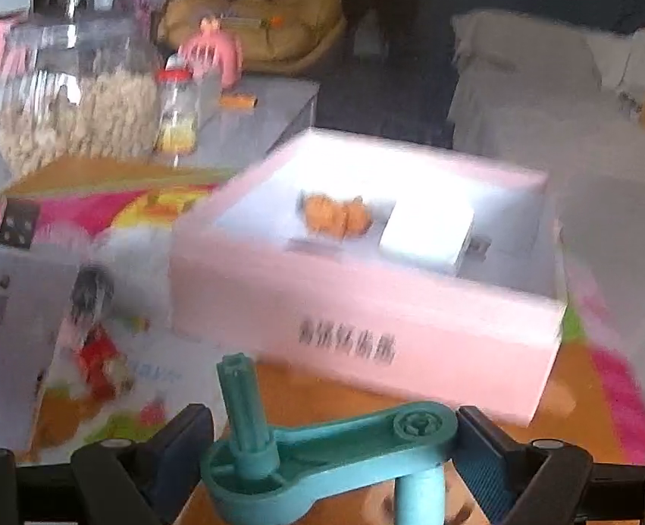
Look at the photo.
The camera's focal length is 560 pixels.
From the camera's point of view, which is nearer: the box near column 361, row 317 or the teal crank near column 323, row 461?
the teal crank

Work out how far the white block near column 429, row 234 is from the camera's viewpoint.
38.5cm

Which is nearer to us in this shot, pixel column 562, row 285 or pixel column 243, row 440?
pixel column 243, row 440

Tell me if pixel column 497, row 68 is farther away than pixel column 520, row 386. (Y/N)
Y

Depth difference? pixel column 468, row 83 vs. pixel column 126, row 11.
99.7cm

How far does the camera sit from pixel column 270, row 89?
143.2cm

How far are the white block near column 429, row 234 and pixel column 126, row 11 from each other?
64.5cm

